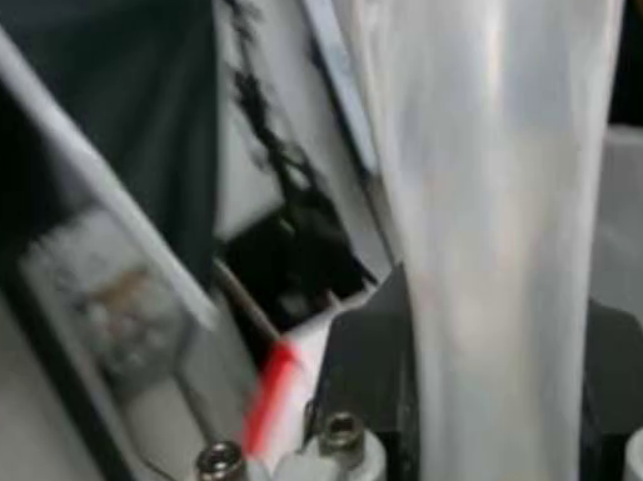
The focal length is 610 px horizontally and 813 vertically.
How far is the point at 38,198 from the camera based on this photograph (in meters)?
1.151

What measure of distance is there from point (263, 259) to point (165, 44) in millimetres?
1512

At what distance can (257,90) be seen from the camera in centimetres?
194.1

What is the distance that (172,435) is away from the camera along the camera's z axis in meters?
1.690

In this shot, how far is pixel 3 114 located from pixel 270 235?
1.632 metres

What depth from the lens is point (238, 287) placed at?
8.325 feet

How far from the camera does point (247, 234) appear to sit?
8.750 feet

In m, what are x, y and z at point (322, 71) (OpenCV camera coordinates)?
(0.014, -0.493, 2.446)

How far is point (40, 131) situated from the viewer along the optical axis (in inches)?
44.73

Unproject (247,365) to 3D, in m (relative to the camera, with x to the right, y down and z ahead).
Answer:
(-0.294, 0.391, 2.573)

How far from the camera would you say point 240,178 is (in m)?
2.625

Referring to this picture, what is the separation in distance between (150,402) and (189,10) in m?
0.798

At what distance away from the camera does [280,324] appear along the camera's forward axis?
8.631 feet

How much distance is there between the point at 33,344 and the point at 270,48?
150.0cm

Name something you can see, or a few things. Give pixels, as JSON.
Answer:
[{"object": "clear plastic cup", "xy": [486, 144]}]
